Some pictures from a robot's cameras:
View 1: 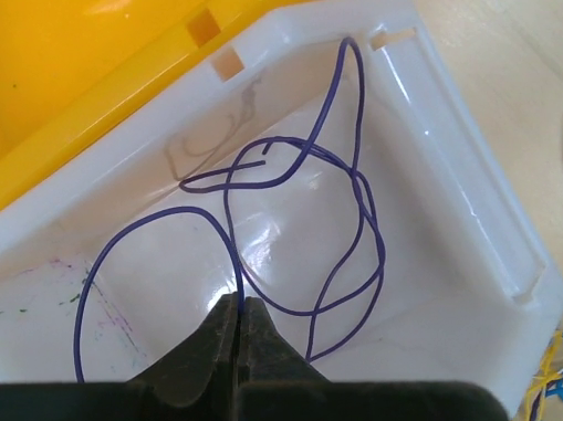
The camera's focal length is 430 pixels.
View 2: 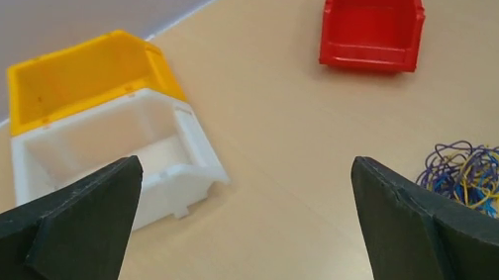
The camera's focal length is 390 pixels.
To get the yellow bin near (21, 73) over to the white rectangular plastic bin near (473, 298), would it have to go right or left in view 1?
right
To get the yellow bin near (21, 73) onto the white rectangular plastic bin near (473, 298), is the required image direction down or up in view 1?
down
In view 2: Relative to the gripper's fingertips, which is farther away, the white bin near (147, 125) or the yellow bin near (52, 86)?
yellow bin
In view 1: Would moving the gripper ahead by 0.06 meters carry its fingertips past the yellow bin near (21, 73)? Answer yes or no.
no
